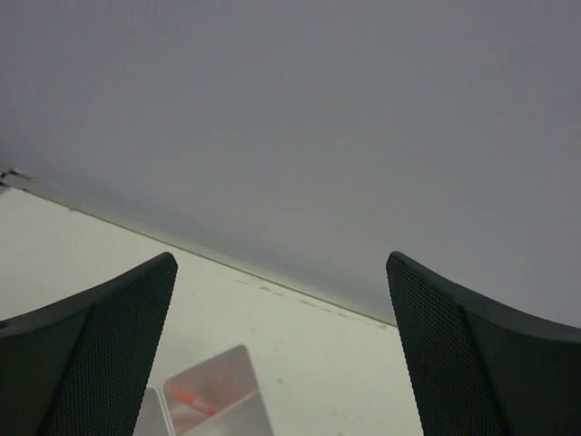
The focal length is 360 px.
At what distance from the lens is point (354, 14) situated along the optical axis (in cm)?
35.4

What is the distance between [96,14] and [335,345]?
545mm

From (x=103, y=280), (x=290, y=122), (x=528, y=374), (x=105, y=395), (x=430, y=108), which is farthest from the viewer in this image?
(x=103, y=280)

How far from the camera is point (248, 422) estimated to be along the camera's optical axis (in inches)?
13.80

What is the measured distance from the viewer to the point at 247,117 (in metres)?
0.45

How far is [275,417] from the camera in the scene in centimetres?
45.9

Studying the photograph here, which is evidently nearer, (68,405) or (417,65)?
(68,405)

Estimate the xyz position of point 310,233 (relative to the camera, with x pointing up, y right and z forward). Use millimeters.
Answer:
(-21, 24, 572)

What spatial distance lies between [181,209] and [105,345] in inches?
19.56

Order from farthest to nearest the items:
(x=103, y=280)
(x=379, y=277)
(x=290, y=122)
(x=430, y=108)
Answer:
(x=379, y=277) → (x=103, y=280) → (x=290, y=122) → (x=430, y=108)

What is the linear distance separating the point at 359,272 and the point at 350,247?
0.06m

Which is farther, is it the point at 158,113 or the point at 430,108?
the point at 158,113

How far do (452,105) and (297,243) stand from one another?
309 mm

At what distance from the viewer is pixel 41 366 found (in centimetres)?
7.2

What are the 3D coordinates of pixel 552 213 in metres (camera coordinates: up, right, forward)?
(0.009, 0.359, 0.491)

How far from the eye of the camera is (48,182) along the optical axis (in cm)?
55.6

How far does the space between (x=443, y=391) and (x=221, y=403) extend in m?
0.31

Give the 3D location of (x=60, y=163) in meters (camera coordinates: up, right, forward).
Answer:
(0.088, -0.360, 0.535)

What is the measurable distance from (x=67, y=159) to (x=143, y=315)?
0.52m

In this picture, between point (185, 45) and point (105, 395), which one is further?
point (185, 45)

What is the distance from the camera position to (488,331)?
0.247ft

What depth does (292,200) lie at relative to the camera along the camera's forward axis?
1.736 feet

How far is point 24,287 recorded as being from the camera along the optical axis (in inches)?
17.27
